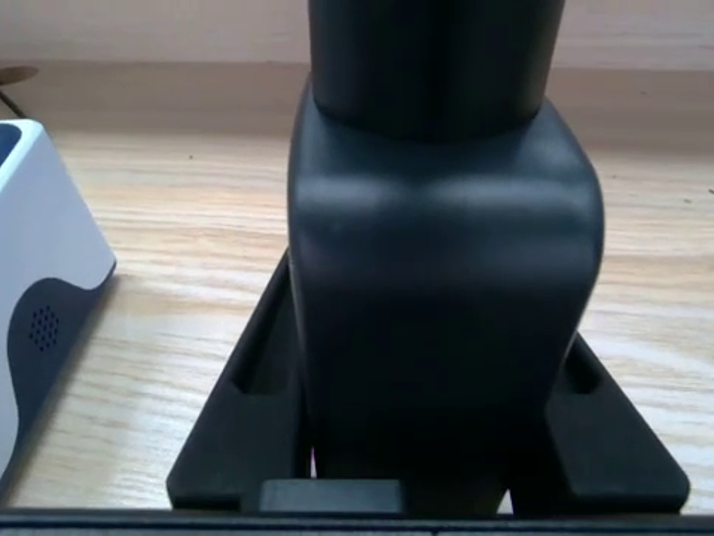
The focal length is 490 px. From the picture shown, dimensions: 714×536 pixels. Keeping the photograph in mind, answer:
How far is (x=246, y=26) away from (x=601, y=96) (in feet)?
0.898

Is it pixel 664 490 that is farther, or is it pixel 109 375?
pixel 109 375

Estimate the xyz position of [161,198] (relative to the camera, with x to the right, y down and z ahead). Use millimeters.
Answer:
(-105, -37, 264)

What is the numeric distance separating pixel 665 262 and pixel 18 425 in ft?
0.797

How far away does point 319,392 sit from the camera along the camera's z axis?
2.70 inches

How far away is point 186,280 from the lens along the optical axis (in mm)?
213

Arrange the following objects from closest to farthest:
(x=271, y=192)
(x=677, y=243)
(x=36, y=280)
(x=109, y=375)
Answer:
(x=36, y=280) < (x=109, y=375) < (x=677, y=243) < (x=271, y=192)

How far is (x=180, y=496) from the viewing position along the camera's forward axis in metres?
0.064

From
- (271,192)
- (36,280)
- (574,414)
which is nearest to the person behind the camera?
(574,414)

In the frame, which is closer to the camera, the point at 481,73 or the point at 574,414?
the point at 481,73

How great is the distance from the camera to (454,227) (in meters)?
0.054

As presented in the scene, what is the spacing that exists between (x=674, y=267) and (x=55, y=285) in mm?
238

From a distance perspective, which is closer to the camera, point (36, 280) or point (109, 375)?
point (36, 280)

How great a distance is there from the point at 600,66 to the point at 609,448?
36.8cm

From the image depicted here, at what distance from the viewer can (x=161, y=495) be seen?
0.145 metres

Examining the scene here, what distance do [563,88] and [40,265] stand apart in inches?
12.85

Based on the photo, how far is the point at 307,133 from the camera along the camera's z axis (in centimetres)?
6.1

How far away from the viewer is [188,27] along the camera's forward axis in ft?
1.317

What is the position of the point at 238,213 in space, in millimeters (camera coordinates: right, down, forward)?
(-60, -28, 249)

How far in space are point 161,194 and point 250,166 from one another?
0.052m

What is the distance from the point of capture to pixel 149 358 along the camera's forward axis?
0.183m

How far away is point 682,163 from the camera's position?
0.850 ft

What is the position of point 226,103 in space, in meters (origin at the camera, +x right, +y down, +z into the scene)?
(-0.093, -0.118, 0.351)
